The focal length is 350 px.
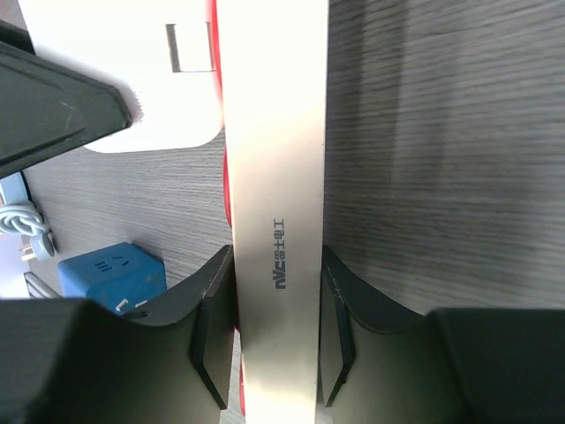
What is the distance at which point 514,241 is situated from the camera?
107 mm

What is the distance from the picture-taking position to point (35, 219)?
47.7 centimetres

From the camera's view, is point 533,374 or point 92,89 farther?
point 92,89

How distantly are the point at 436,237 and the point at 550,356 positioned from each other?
0.098 meters

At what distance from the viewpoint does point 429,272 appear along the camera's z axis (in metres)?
0.129

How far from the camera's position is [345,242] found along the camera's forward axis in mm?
151

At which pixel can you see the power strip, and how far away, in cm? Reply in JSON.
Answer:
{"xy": [274, 132], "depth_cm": 9.8}

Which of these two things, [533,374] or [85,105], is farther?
[85,105]

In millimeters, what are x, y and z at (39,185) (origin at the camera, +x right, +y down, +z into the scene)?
(-337, -35, 471)

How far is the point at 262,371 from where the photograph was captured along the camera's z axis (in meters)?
0.124

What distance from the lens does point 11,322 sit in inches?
1.29

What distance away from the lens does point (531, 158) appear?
99mm

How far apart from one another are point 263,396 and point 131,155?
0.688 ft

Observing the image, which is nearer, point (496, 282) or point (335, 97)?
point (496, 282)

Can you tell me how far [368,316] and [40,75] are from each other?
0.363 feet

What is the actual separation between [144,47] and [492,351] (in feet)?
0.381

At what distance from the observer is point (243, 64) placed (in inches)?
3.64

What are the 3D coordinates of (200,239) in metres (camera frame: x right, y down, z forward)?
(-0.055, 0.019, 0.229)
